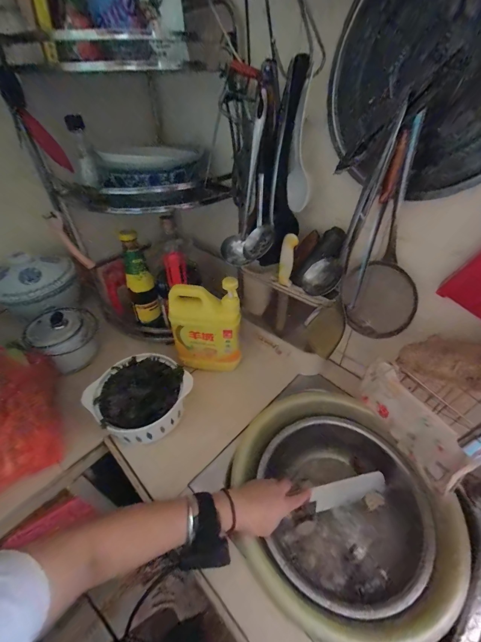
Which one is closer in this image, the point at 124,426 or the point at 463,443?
the point at 463,443

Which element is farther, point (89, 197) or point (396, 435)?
point (89, 197)

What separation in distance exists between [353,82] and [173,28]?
282 millimetres

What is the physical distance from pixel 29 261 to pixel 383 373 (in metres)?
0.847

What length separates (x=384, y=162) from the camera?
0.327 m

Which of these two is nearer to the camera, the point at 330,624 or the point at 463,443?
the point at 463,443

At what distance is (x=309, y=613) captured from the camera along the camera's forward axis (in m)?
0.392

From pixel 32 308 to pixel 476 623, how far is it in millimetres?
1025

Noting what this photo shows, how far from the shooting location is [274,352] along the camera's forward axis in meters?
0.667

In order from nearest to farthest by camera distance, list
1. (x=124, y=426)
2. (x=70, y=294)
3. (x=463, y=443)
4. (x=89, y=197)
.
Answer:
(x=463, y=443)
(x=124, y=426)
(x=89, y=197)
(x=70, y=294)

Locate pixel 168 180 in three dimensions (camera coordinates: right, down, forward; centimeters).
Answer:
(-13.5, -26.3, 52.8)

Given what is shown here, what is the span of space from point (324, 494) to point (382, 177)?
0.522 m

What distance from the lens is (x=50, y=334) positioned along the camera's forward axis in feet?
1.993

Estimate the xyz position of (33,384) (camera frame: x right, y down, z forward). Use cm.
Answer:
(-43.9, 13.5, 59.4)

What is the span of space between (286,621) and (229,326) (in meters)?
0.445

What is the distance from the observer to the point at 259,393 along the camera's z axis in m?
0.654

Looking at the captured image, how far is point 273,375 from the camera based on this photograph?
655 mm

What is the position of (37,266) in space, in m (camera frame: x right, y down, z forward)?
(-0.520, -0.140, 0.720)

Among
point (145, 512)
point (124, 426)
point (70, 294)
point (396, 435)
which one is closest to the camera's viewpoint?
point (145, 512)

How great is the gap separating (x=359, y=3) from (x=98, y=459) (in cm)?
82.7

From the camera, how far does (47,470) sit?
1.689 feet

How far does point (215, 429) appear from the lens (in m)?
0.645

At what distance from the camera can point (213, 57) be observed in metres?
0.465
